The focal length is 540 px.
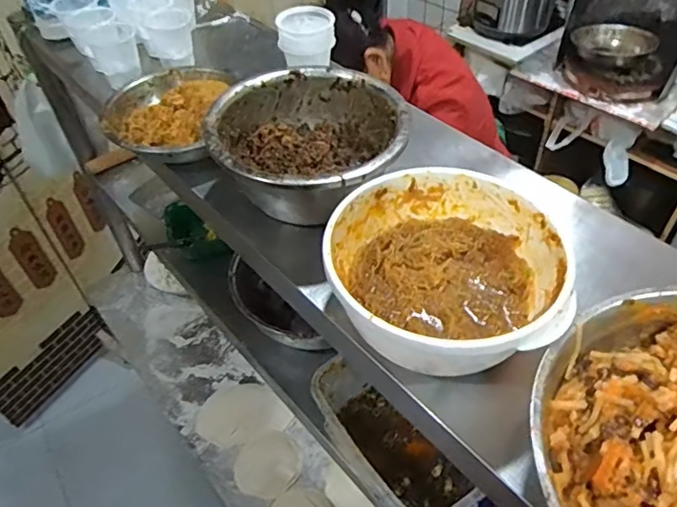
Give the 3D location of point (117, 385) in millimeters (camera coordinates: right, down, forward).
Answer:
(-580, 347, 1428)

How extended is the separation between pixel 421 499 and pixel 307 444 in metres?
0.335

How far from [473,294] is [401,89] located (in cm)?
66.5

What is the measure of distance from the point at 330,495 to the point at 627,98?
137.7 cm

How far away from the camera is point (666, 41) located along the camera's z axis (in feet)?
5.010

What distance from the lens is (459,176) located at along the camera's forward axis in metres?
0.443

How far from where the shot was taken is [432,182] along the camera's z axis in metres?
0.449

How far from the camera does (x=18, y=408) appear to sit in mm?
1236

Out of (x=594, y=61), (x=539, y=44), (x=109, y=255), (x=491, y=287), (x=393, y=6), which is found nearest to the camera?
(x=491, y=287)

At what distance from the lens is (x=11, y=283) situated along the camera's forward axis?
1126 millimetres

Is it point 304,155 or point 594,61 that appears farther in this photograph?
point 594,61

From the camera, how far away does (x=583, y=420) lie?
33.0 centimetres

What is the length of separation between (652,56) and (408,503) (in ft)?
5.079

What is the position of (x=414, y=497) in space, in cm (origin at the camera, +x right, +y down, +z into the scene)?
(8.1, 26.0, 57.0)

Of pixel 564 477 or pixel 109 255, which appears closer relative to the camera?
pixel 564 477

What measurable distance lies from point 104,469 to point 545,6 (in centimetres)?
184.7

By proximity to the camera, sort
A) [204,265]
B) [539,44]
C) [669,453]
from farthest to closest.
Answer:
[539,44], [204,265], [669,453]

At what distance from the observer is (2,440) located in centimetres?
122.0

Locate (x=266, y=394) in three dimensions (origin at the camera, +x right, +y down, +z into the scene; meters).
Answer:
(-0.122, 0.241, 0.919)

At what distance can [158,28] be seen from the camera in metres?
0.625

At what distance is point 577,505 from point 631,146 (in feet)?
5.175

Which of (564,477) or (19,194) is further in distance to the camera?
(19,194)

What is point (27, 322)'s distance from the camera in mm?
1202
